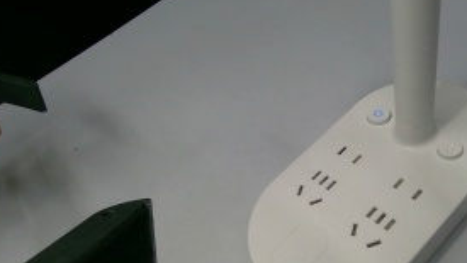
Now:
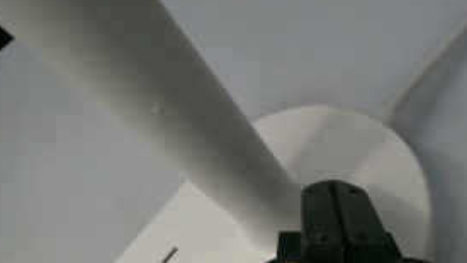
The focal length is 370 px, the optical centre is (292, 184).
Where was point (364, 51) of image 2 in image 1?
[444, 58]
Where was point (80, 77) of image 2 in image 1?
[410, 29]
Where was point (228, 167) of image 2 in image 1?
[425, 85]
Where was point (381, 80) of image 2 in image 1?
[456, 76]
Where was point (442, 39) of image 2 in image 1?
out of view
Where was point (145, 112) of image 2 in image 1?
[419, 48]
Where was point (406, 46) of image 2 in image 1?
out of view
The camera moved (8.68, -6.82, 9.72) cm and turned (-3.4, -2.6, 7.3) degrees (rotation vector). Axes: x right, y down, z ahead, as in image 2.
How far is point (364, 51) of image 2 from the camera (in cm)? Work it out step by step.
Same point in image 1: (444, 58)
Lens distortion: small
With the camera's turn undone = (444, 58) rotated by (3.4, 2.6, -7.3) degrees = (448, 10)
Disparity in x = 448 - 364 = 84 px
Pixels from centre = 448 - 292 = 156 px
Depth = (focal length * move right - pixels from centre * move ahead) / disparity = (370 * 8.68 - 156 * 9.72) / 84 = (3211.6 - 1516.32) / 84 = 1695.28 / 84 = 20.2 cm
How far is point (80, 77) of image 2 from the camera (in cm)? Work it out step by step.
Same point in image 1: (410, 29)
Lens distortion: small
With the camera's turn undone = (410, 29) rotated by (3.4, 2.6, -7.3) degrees = (409, -16)
Disparity in x = 409 - 80 = 329 px
Pixels from centre = 409 - 292 = 117 px
Depth = (focal length * move right - pixels from centre * move ahead) / disparity = (370 * 8.68 - 117 * 9.72) / 329 = (3211.6 - 1137.24) / 329 = 2074.36 / 329 = 6.3 cm
